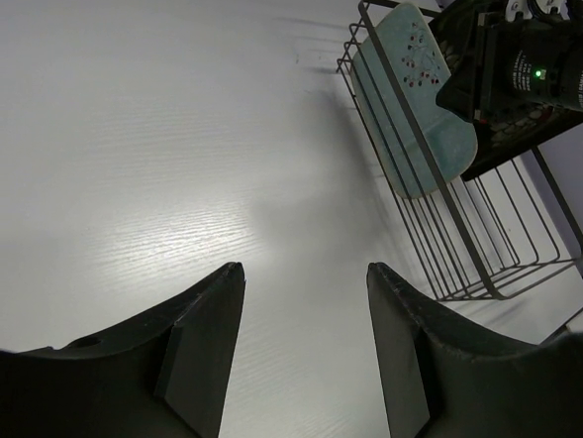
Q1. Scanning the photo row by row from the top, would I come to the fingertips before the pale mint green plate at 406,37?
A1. No.

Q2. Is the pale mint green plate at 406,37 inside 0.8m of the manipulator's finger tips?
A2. Yes.

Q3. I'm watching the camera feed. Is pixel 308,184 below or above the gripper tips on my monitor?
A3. Above.

